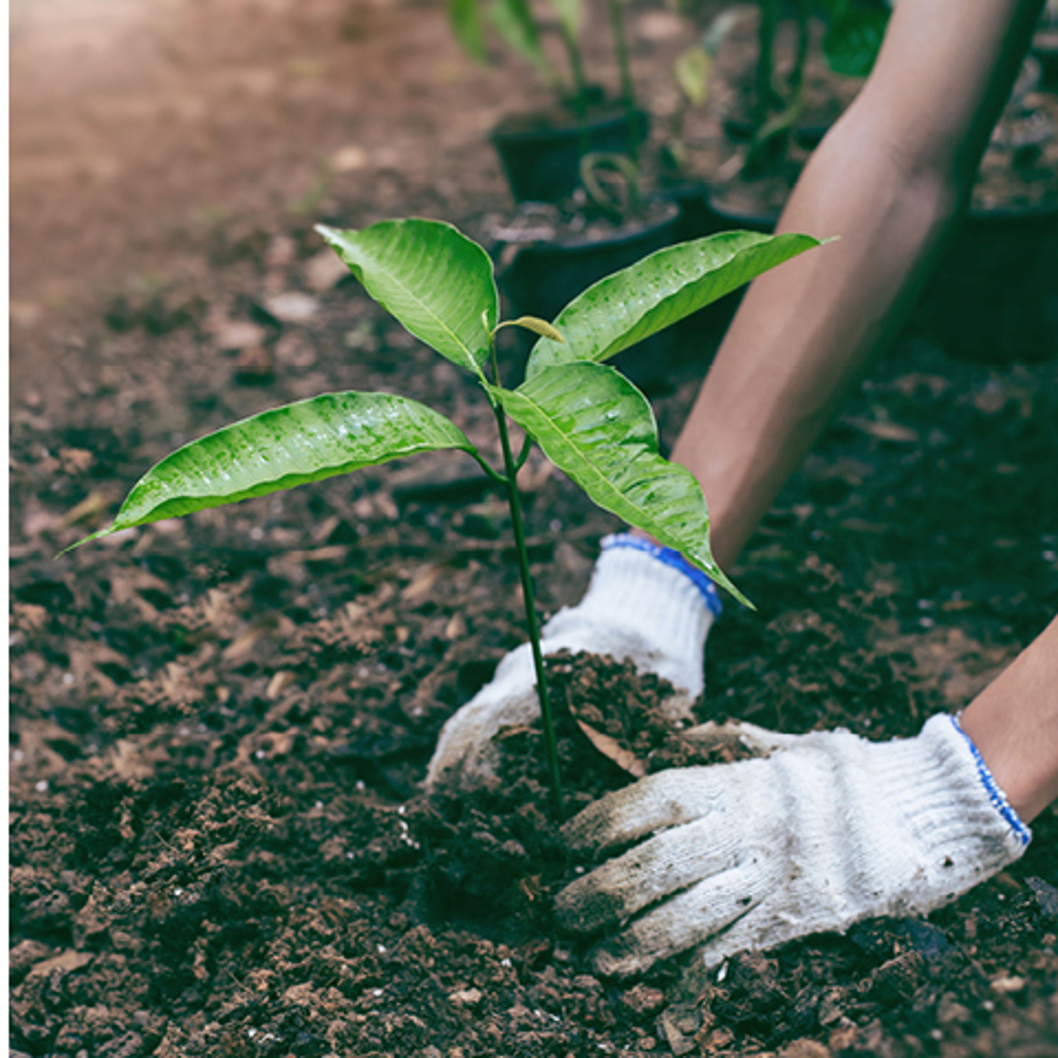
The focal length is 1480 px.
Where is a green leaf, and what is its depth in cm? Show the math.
Position in the image: (287, 455)
Edge pixels: (80, 543), (441, 415)
Size in pixels = √((441 − 80)² + (543 − 415)²) = 383 px
True size ≈ 15.0 cm
Distance = focal length × true size ÷ size in pixels = 1480 × 15.0 ÷ 383 = 58.0 cm
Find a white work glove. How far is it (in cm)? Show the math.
Position in the image: (787, 845)
Edge pixels: (558, 898), (1003, 796)
Size in pixels = √((1003 − 558)² + (898 − 796)²) = 457 px
True size ≈ 21.5 cm
Distance = focal length × true size ÷ size in pixels = 1480 × 21.5 ÷ 457 = 69.6 cm
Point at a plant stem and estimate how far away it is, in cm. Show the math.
Position in the image: (532, 613)
Edge pixels: (501, 411), (558, 821)
Size in pixels = √((558 − 501)² + (821 − 411)²) = 414 px
True size ≈ 18.4 cm
Distance = focal length × true size ÷ size in pixels = 1480 × 18.4 ÷ 414 = 65.8 cm
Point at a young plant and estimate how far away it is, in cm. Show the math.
Position in the image: (538, 406)
Edge pixels: (76, 545), (816, 241)
Size in pixels = √((816 − 76)² + (545 − 241)²) = 800 px
True size ≈ 31.7 cm
Distance = focal length × true size ÷ size in pixels = 1480 × 31.7 ÷ 800 = 58.6 cm
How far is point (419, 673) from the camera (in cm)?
89.5
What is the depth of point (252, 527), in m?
1.054
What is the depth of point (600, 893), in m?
0.693
